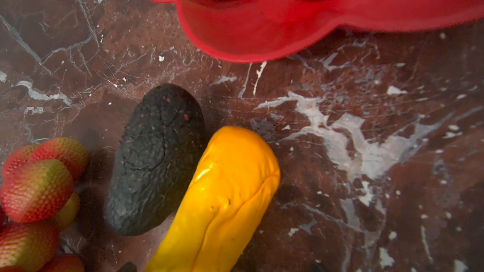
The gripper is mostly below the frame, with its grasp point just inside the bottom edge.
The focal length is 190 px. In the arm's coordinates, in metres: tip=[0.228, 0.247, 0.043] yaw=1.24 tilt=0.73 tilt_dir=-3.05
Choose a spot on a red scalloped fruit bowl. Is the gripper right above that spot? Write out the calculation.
Red scalloped fruit bowl: pixel (257, 26)
Going straight down, the gripper lands at: (219, 271)
Offset right in the picture ~ 0.021 m
Offset up in the picture ~ 0.142 m
Picture right, in the arm's axes = (cos(yaw), sin(yaw)) = (cos(1.24), sin(1.24)) = (0.325, 0.946)
Picture up, in the arm's axes = (-sin(yaw), cos(yaw)) = (-0.946, 0.325)
Move = offset right * picture right + offset up * picture up = 0.021 * (0.325, 0.946) + 0.142 * (-0.946, 0.325) = (-0.128, 0.066) m
Target = tip + move = (0.228, 0.247) + (-0.128, 0.066) = (0.100, 0.313) m
Distance to move = sqrt((-0.128)**2 + 0.066**2) = 0.144 m
Lined up (within 0.02 m)? 0.144 >= 0.02, so no
